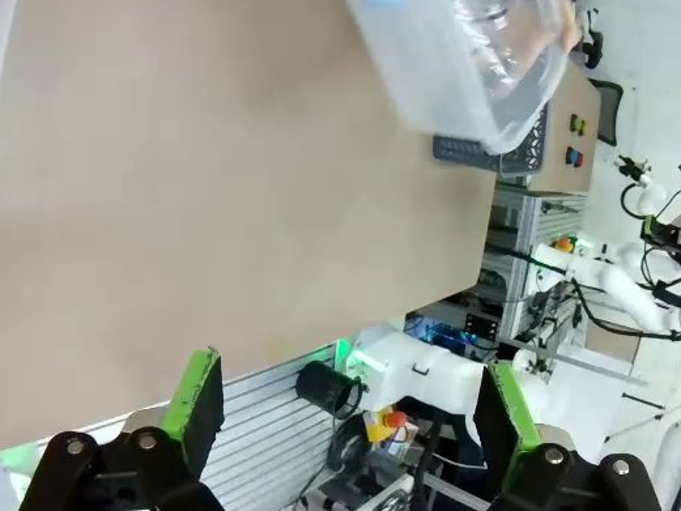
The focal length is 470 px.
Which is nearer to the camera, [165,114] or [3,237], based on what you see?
[3,237]

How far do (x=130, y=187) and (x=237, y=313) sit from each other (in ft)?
0.724

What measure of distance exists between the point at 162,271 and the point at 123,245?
0.059 metres

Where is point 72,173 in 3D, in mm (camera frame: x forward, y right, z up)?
(382, -245, 76)

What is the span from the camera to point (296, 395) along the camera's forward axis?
0.833 m

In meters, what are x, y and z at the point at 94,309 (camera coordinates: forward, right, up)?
(0.416, -0.238, -0.052)

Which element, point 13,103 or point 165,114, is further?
point 165,114

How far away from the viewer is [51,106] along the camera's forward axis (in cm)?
35.3

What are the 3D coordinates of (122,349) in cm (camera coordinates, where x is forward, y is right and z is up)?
(44.5, -22.3, -9.7)

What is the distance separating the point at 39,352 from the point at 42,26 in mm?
296

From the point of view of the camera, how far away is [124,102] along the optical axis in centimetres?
41.9

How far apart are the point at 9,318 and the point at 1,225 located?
0.267ft

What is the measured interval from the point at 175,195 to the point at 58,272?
0.159 meters

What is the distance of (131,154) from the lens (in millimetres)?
437

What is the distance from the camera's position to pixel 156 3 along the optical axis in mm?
424

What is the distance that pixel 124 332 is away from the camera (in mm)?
447

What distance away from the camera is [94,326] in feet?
1.364

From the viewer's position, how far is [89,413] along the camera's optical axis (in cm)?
41.3

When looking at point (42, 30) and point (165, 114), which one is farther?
point (165, 114)

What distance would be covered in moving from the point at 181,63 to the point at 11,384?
37.1cm

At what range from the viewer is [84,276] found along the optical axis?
403 mm
